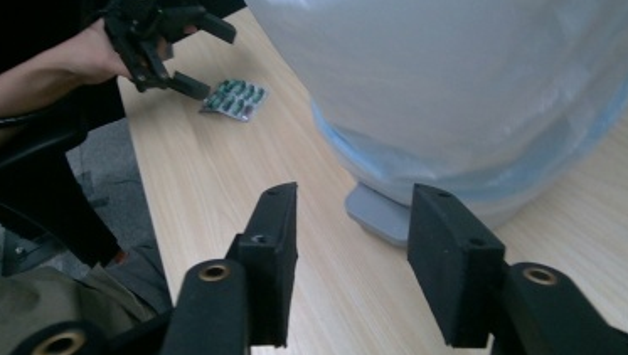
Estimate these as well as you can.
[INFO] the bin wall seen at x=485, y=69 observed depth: 13.6 centimeters.
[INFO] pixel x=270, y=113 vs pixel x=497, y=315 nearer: Pixel x=497, y=315.
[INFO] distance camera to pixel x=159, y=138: 46.0 centimeters.
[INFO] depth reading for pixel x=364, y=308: 27.9 centimeters.
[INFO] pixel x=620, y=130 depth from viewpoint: 31.0 centimeters.
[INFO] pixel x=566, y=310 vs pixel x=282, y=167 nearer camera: Pixel x=566, y=310.
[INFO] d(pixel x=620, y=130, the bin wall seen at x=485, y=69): 26.4 centimeters.
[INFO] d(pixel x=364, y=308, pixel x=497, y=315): 22.0 centimeters.
